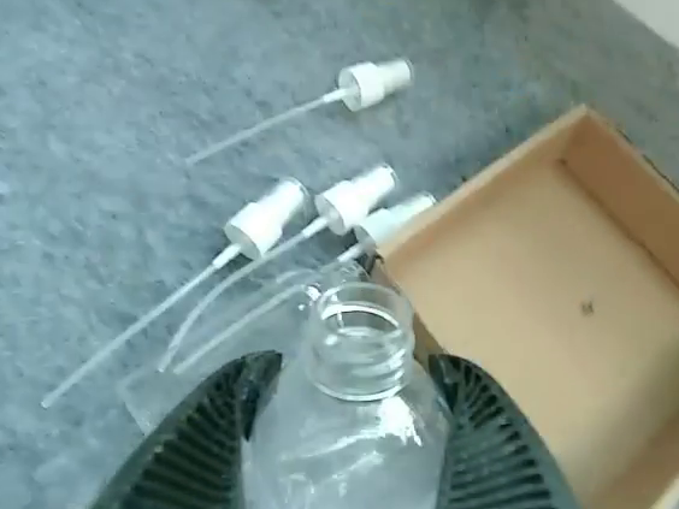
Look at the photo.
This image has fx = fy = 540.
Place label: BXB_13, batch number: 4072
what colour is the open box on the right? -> The box is light brown.
Pixel [466, 337] is how far from the camera? Answer in a sentence. -> Relative to the camera, pixel [466, 337] sits at a depth of 26.4cm.
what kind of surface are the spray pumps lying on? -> They're lying on a flat, mottled grey-blue surface.
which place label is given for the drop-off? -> The place label is BXB_13.
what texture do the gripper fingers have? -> Ridged, with parallel ribs
how far is the cardboard box at [573, 300] from pixel [173, 19] in real life
Answer in a sentence. -> The cardboard box at [573, 300] lies at a distance from pixel [173, 19] of about 27.1cm.
How long would a straight line from pixel [353, 6] to pixel [16, 161] be? Tell me briefly. -> Pixel [353, 6] and pixel [16, 161] sit about 20.9cm from each other.
